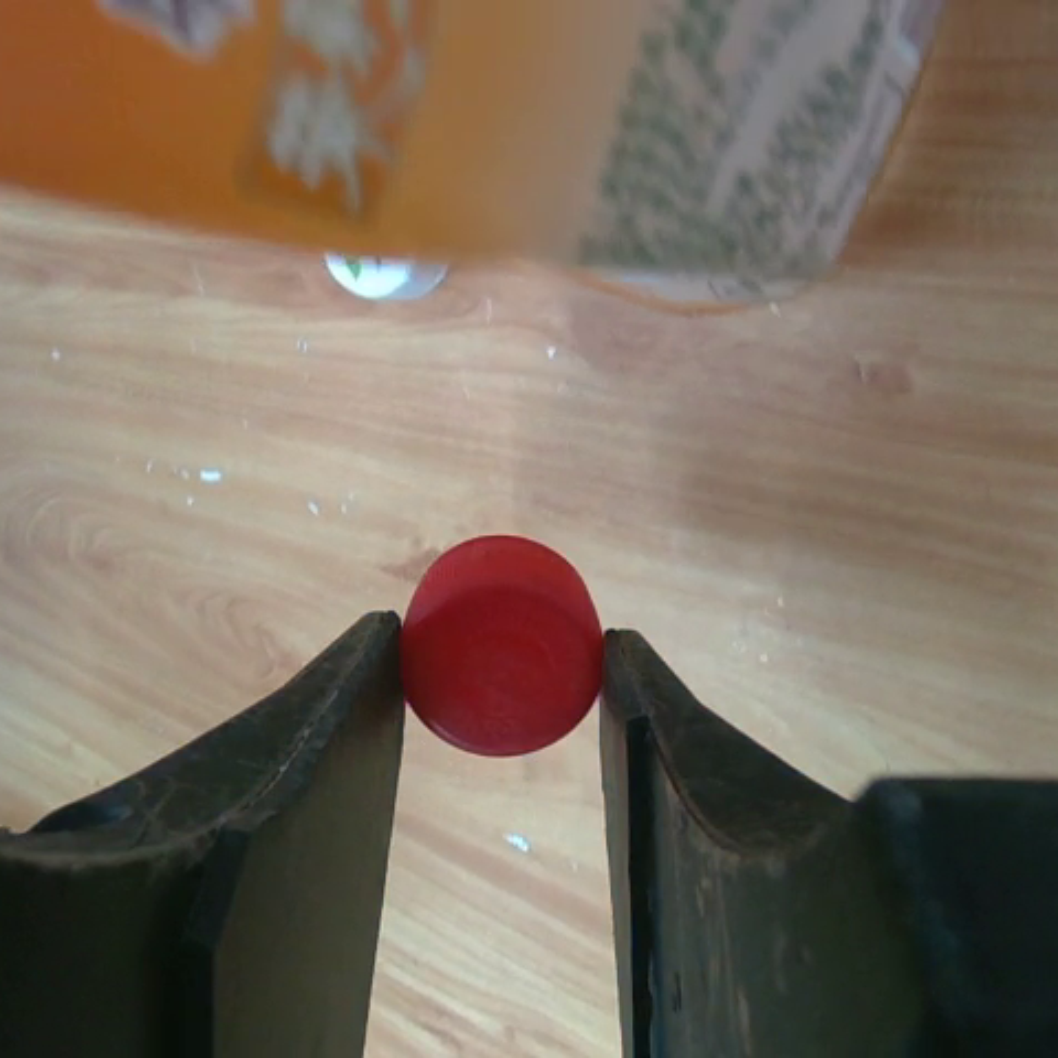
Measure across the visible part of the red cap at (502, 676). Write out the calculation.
Real span ≈ 3.2 cm
Edge pixels: (502, 536), (502, 754)
Span in pixels = 754 - 536 = 218 px
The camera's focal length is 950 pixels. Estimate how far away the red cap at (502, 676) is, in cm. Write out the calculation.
Depth = focal length * real span / span in pixels = 950 * 3.2 / 218 = 13.9 cm
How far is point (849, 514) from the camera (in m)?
0.164
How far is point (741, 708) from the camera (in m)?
0.186
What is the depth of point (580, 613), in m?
0.136
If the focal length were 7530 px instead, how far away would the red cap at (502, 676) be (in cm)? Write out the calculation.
Depth = focal length * real span / span in pixels = 7530 * 3.2 / 218 = 110.5 cm
